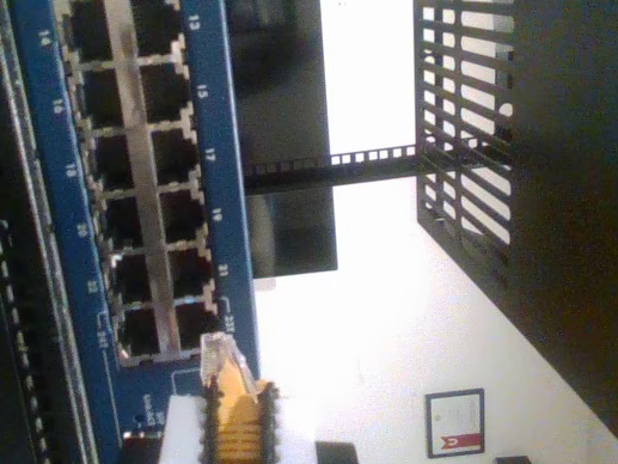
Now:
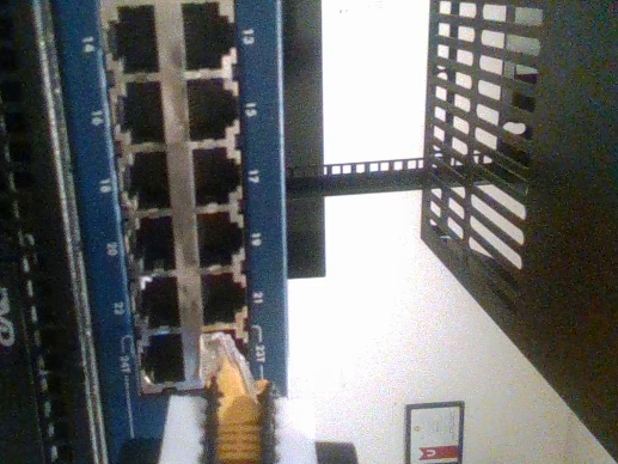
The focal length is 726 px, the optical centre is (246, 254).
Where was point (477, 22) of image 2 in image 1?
[458, 3]
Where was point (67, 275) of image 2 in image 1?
[39, 255]
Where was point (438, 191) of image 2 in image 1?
[433, 176]
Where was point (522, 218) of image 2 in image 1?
[508, 193]
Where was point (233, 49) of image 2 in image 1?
[181, 35]
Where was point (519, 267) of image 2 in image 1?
[507, 242]
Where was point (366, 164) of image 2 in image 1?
[365, 153]
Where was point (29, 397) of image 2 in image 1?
[11, 373]
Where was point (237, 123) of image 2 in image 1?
[190, 105]
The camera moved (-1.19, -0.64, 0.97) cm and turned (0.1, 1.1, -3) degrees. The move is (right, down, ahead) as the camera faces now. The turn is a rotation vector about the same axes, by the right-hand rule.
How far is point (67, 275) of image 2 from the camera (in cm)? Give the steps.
Same point in image 1: (39, 255)
Lens distortion: small
Without the rotation = (39, 255) rotated by (-0.1, -1.1, 3) degrees = (24, 245)
Shift in x = 24 - 67 = -43 px
Pixels from centre = 24 - 246 = -222 px
Depth = (focal length · move right - pixels from centre · move ahead) / shift = (726 · (-1.19) - (-222) · 0.97) / (-43) = (-863.94 - (-215.34)) / (-43) = -648.6 / (-43) = 15.1 cm
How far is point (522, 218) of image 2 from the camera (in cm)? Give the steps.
Same point in image 1: (508, 193)
Lens distortion: small
Without the rotation = (508, 193) rotated by (-0.1, -1.1, 3) degrees = (495, 208)
Shift in x = 495 - 522 = -27 px
Pixels from centre = 495 - 246 = 249 px
Depth = (focal length · move right - pixels from centre · move ahead) / shift = (726 · (-1.19) - 249 · 0.97) / (-27) = (-863.94 - 241.53) / (-27) = -1105.47 / (-27) = 40.9 cm
